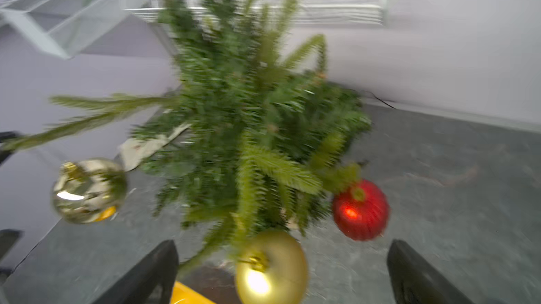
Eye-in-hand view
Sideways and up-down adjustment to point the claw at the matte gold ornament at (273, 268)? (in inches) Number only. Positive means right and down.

[-0.2, 2.8]

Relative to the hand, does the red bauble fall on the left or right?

right

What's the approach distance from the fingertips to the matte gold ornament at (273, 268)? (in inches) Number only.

1.7

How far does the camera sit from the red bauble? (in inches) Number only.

8.3

